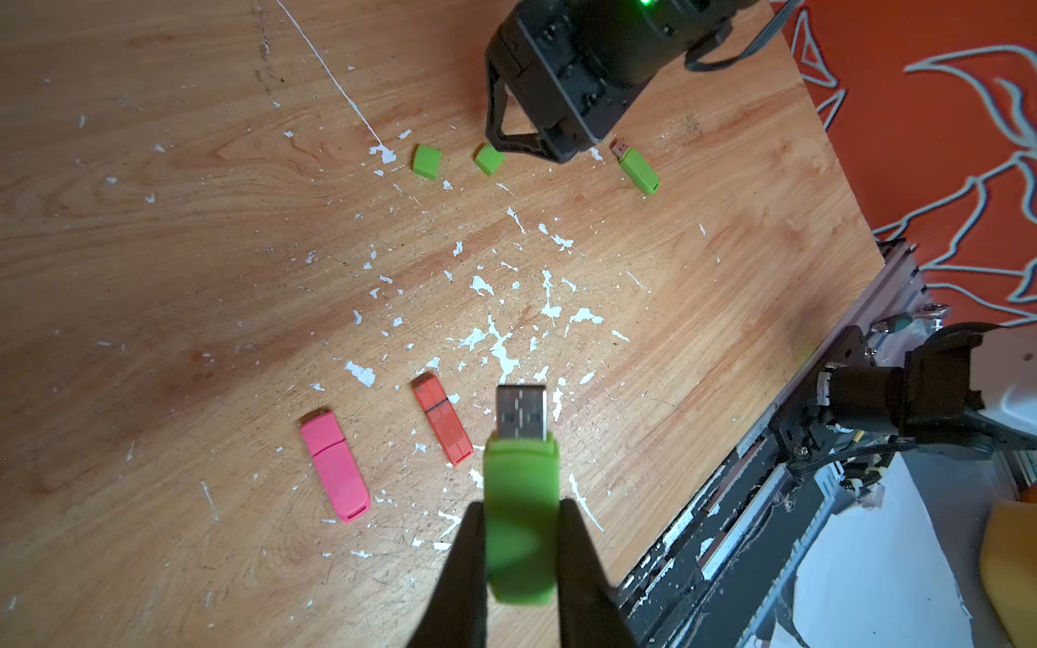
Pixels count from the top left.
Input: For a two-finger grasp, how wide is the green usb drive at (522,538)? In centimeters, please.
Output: About 1.8cm
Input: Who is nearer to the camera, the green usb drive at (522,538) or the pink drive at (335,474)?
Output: The green usb drive
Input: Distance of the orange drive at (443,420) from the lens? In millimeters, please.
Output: About 236mm
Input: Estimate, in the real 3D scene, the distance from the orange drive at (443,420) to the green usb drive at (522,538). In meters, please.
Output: About 0.161m
